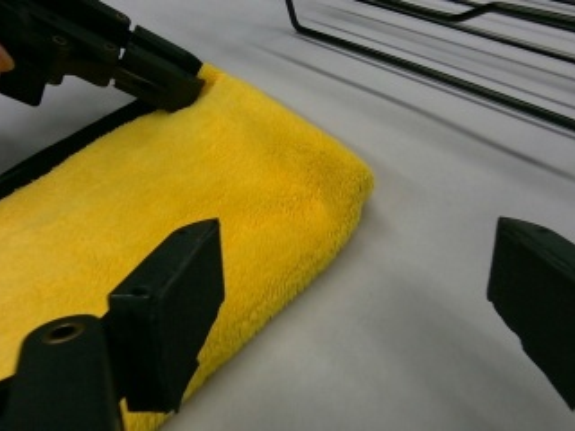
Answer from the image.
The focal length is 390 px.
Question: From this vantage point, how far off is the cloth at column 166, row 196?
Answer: about 7.1 in

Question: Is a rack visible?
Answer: yes

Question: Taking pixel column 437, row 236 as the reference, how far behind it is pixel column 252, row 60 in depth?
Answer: about 3.9 in

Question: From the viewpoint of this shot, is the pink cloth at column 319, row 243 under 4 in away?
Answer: No pink cloth in view, so I can't say.

